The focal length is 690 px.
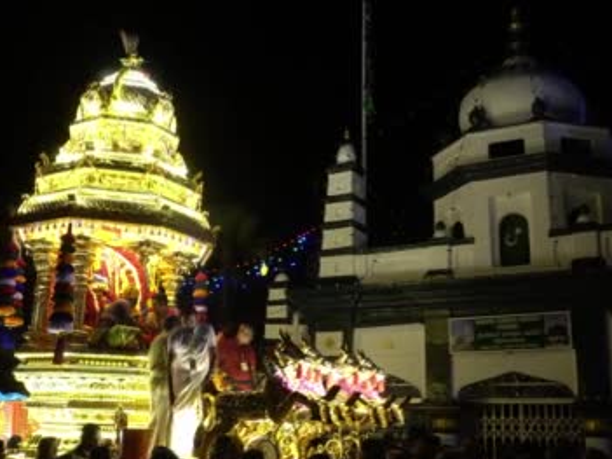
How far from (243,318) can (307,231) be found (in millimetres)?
6483

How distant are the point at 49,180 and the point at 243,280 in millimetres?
18346

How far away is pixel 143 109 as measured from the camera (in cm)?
1193

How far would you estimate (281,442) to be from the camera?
29.1ft

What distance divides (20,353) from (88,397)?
4.44ft

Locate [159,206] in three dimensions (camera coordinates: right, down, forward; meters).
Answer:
(-2.35, -0.36, 11.14)

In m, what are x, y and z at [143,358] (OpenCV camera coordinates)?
(-2.31, 1.84, 9.86)

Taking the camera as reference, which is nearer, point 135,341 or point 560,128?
point 135,341

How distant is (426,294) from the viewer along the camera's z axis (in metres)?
21.7

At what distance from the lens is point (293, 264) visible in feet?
90.5

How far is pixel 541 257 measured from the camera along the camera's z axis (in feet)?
69.2

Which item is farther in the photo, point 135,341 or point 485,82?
point 485,82

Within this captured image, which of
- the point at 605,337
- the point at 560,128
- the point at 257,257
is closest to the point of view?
the point at 605,337

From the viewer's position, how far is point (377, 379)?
12.1 m

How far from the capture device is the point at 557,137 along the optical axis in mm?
22707

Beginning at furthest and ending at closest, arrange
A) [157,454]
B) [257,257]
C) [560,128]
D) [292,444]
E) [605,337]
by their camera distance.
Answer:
[257,257], [560,128], [605,337], [292,444], [157,454]

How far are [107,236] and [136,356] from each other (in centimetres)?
228

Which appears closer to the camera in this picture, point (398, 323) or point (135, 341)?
point (135, 341)

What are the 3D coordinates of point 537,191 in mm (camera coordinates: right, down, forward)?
(7276, -1200, 21783)

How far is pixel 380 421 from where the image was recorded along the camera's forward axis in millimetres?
10935

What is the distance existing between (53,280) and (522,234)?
50.0ft

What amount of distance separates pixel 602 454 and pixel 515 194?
17389mm

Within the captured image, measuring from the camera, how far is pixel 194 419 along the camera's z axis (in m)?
8.53
